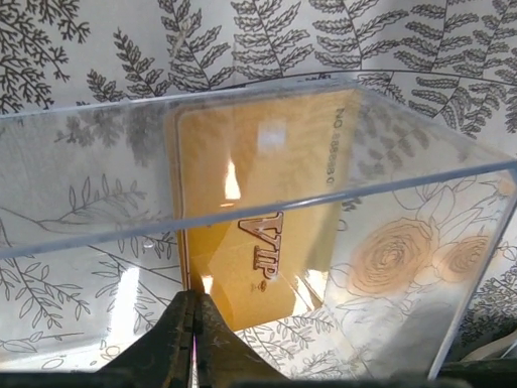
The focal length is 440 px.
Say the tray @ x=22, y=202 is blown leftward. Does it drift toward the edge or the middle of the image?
The edge.
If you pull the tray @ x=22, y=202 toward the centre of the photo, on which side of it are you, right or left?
Right.
